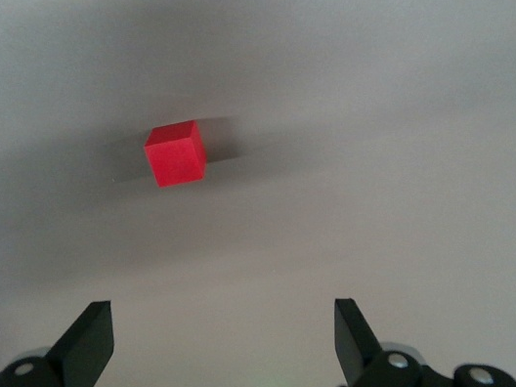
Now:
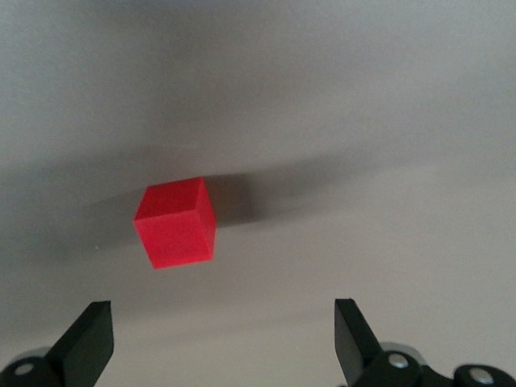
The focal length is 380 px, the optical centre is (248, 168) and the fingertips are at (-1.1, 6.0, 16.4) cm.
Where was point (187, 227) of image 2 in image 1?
[184, 151]
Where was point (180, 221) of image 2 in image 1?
[179, 146]
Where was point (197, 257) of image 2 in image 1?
[192, 177]
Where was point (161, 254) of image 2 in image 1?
[165, 174]
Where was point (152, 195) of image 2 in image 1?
[157, 132]
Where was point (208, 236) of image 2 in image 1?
[200, 160]
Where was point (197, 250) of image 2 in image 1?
[192, 171]
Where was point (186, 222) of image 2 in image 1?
[183, 146]
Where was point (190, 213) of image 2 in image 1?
[186, 140]
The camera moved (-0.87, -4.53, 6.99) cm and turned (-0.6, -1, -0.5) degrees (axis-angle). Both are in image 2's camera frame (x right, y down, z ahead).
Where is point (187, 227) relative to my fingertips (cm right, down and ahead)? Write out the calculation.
In image 1: (184, 151)
Lens distortion: small
Without the rotation = (184, 151) rotated by (0.6, 1, 0.5) degrees = (191, 147)
Parallax in y = 147 − 227 = -80 px
Pixels from centre = 147 − 168 = -21 px
Depth = (focal length × move down − pixels from centre × move ahead) ÷ parallax = (380 × (-4.53) − (-21) × 6.99) ÷ (-80) = (-1721.4 − (-146.79)) ÷ (-80) = -1574.61 ÷ (-80) = 19.7 cm
Right of the camera = (x − centre x) × depth ÷ focal length = (187 − 248) × 19.7 ÷ 380 = -3.2 cm
Down from the camera = (y − centre y) × depth ÷ focal length = (227 − 168) × 19.7 ÷ 380 = 3.1 cm
From the fingertips = (right, down, depth) − fingertips = (-3.2, 3.1, 19.7) − (-1.1, 6.0, 16.4) = (-2.1, -2.9, 3.3) cm
Would closing now pinch that exact spot? no
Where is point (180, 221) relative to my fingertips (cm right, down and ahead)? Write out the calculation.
In image 1: (179, 146)
Lens distortion: small
Without the rotation = (179, 146) rotated by (0.6, 1, 0.5) degrees = (186, 142)
Parallax in y = 142 − 221 = -79 px
Pixels from centre = 142 − 168 = -26 px
Depth = (focal length × move down − pixels from centre × move ahead) ÷ parallax = (380 × (-4.53) − (-26) × 6.99) ÷ (-79) = (-1721.4 − (-181.74)) ÷ (-79) = -1539.66 ÷ (-79) = 19.5 cm
Right of the camera = (x − centre x) × depth ÷ focal length = (180 − 248) × 19.5 ÷ 380 = -3.5 cm
Down from the camera = (y − centre y) × depth ÷ focal length = (221 − 168) × 19.5 ÷ 380 = 2.7 cm
From the fingertips = (right, down, depth) − fingertips = (-3.5, 2.7, 19.5) − (-1.1, 6.0, 16.4) = (-2.4, -3.3, 3.1) cm
Would closing now pinch that exact spot? no
